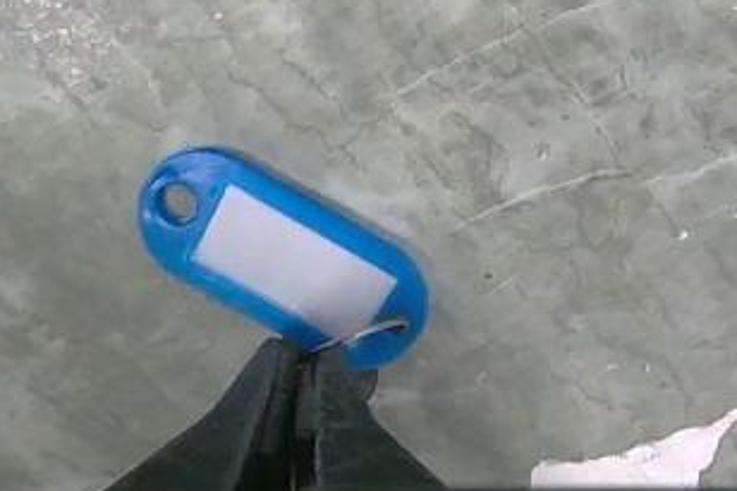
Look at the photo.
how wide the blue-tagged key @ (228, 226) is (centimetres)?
Approximately 2.2 cm.

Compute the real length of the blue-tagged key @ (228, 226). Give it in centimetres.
Approximately 4.9 cm.

